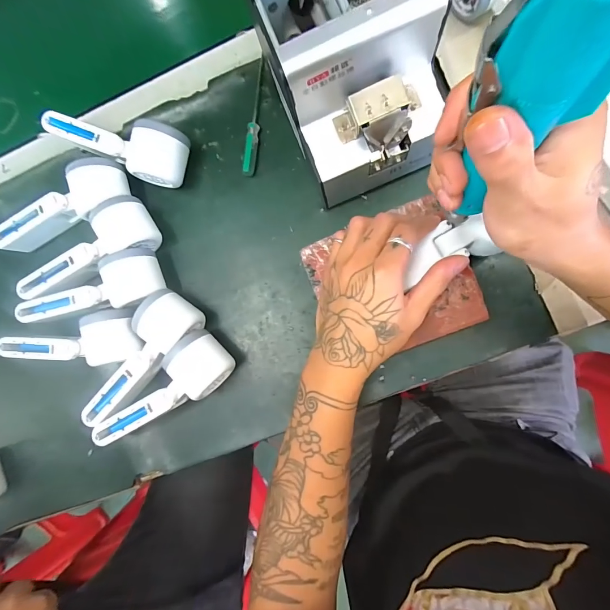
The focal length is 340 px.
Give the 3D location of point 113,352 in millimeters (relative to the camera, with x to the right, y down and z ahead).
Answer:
(-204, 51, 367)

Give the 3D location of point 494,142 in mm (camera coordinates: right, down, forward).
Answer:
(83, -71, 151)

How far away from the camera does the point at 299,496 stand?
30.1 centimetres

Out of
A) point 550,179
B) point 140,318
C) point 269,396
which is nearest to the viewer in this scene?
point 550,179

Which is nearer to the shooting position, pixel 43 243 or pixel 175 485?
pixel 43 243

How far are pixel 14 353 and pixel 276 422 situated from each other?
0.29 metres

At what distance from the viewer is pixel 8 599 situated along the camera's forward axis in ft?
1.01

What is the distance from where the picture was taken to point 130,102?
0.42 m

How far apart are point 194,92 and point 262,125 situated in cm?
9.0

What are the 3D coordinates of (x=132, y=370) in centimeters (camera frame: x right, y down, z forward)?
(-18.2, 6.9, 36.4)

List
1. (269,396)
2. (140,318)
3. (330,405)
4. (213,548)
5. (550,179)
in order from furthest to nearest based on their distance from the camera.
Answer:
(213,548) → (269,396) → (140,318) → (330,405) → (550,179)

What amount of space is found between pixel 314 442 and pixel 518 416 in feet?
1.07

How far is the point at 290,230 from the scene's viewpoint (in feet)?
1.27

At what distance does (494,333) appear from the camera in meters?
0.36

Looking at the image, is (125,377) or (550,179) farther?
(125,377)

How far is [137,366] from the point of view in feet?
1.20

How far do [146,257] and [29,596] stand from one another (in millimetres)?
336

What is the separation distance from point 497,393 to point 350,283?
14.01 inches

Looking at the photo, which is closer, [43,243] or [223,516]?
[43,243]

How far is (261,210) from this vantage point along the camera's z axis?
1.292 ft

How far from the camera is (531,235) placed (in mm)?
196

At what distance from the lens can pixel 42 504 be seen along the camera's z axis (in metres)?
0.43

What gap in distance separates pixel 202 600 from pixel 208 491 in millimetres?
162
